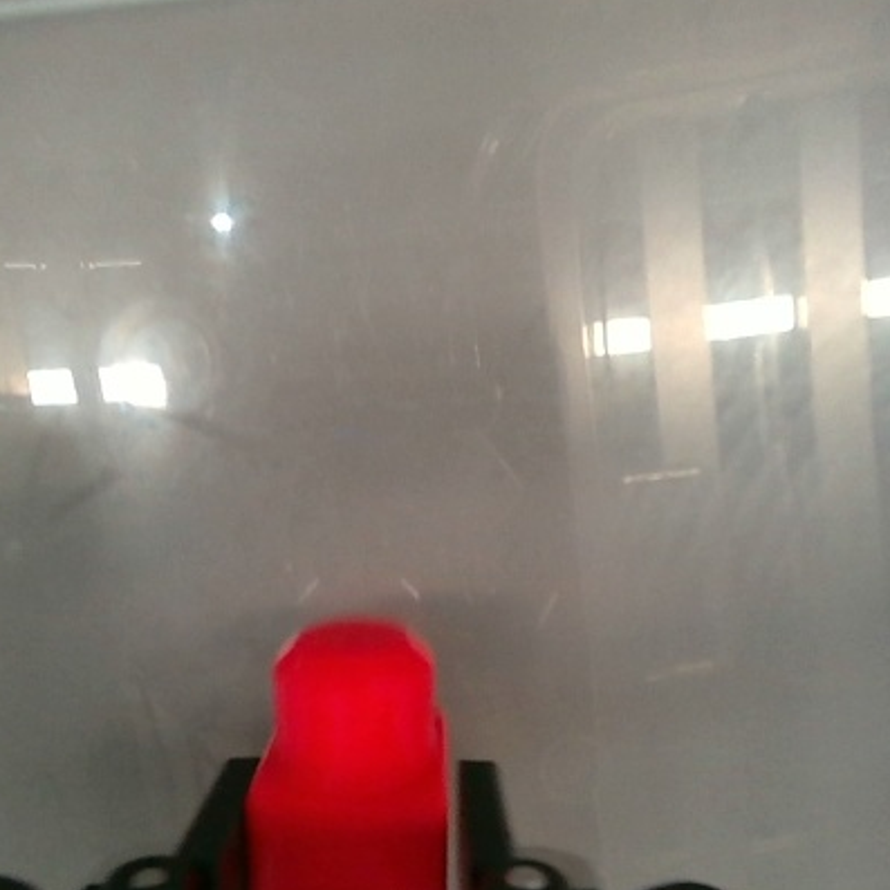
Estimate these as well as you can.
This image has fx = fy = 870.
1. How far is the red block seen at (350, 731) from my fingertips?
1.5 in away.
